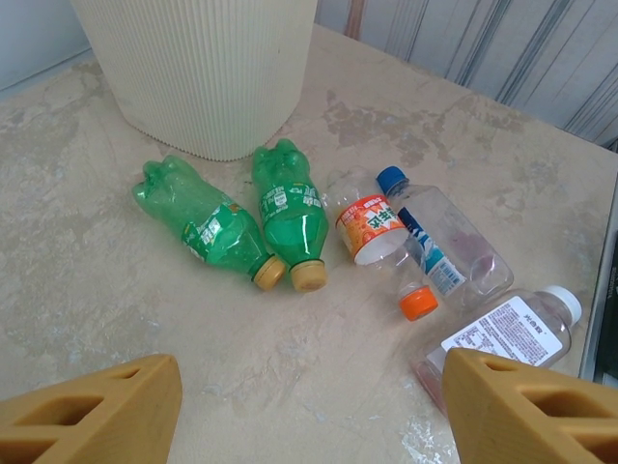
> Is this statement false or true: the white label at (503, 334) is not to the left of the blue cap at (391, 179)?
True
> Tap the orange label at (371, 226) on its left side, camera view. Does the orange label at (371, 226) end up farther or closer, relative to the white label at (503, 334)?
Closer
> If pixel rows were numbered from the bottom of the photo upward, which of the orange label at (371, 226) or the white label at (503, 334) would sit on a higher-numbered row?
The orange label
